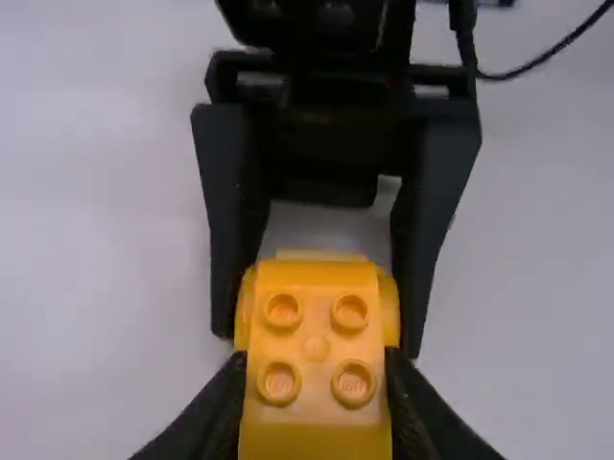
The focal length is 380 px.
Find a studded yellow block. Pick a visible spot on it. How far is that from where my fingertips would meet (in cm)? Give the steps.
Where the fingertips would meet: at (317, 369), depth ≈ 9.5 cm
Studded yellow block: at (317, 323), depth ≈ 9.2 cm
Forward = object depth − fingertip depth = 9.2 − 9.5 = -0.3 cm
Right of the fingertips ≈ 0.0 cm
Down from the fingertips ≈ -1.2 cm
Distance = √(forward² + right² + down²) = √((-0.3)² + 0.0² + (-1.2)²) = 1.2 cm
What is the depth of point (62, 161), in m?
0.20
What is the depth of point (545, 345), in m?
0.15
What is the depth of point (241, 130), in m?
0.13
